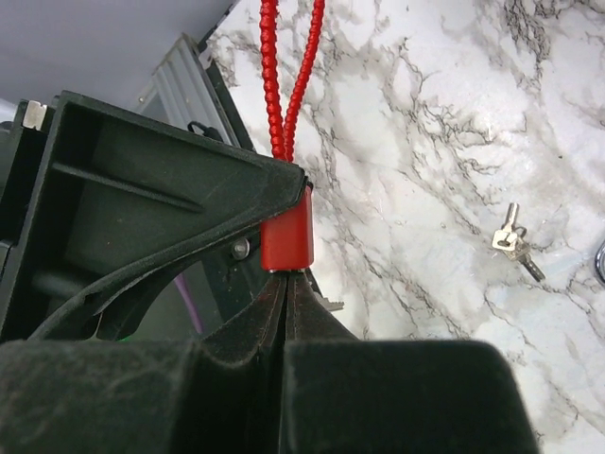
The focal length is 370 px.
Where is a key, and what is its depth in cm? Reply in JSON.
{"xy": [505, 236], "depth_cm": 31.6}
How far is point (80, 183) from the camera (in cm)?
12.6
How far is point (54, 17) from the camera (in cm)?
50.5
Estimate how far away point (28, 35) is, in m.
0.511
